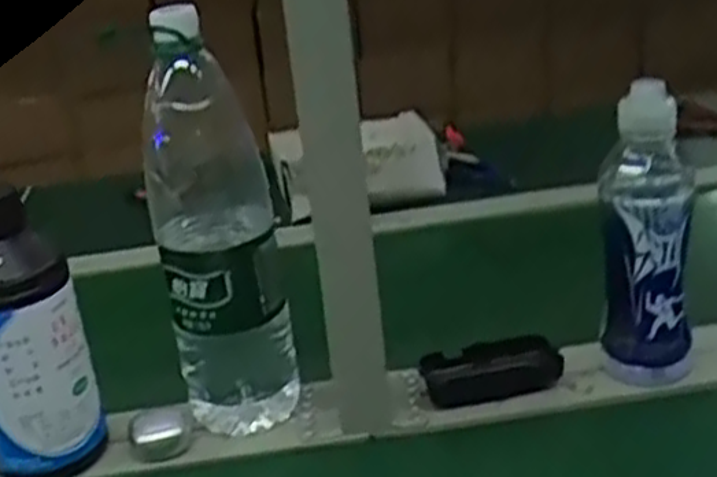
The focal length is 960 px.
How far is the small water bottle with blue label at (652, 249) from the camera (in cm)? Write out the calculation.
Edges: (646, 76), (646, 386)
Real size ~ 24.0 cm
Size in pixels = 386 - 76 = 310 px
Distance = focal length * real size / size in pixels = 960 * 24.0 / 310 = 74.3 cm
